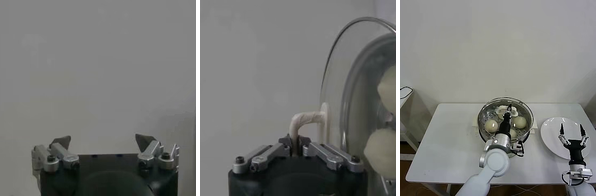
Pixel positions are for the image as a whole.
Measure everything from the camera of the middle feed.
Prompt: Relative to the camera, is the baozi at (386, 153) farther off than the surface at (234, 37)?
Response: no

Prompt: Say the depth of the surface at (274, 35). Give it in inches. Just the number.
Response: 21.4

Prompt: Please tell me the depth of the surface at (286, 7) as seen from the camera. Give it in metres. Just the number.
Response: 0.569

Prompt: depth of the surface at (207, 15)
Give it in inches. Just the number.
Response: 20.1

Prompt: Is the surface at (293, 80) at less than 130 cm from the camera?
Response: yes

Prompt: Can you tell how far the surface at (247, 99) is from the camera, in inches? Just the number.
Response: 20.3

